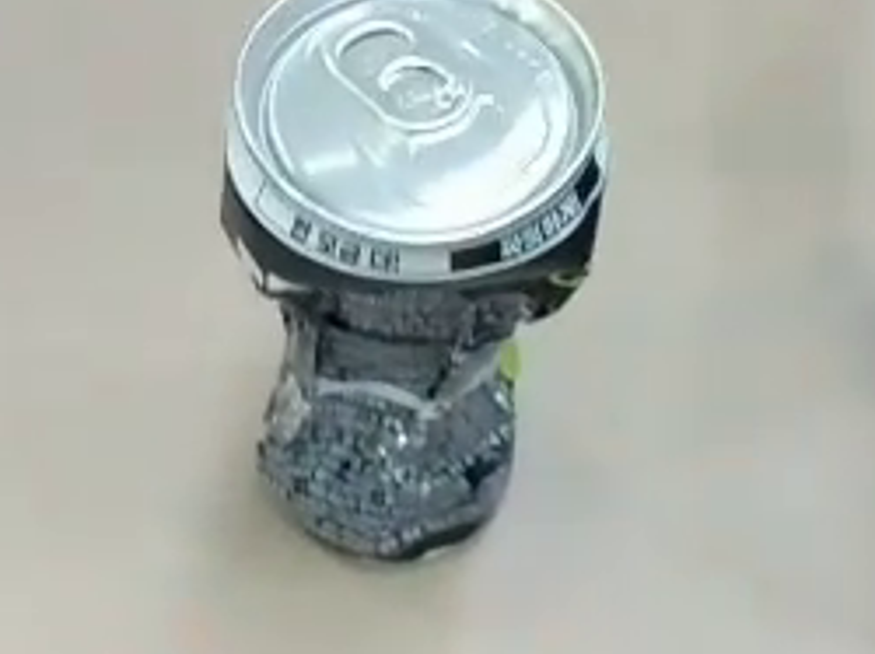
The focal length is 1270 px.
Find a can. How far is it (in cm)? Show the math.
Position in the image: (414, 152)
Endpoints: (232, 240), (584, 272)
Size in the image = √((584 - 232)² + (272 - 240)²) = 353 px
Actual size ≈ 5.1 cm
Distance = focal length × actual size / size in the image = 1270 × 5.1 / 353 = 18.3 cm
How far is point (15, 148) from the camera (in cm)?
32.5
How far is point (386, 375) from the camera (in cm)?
22.1
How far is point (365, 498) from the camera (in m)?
0.25
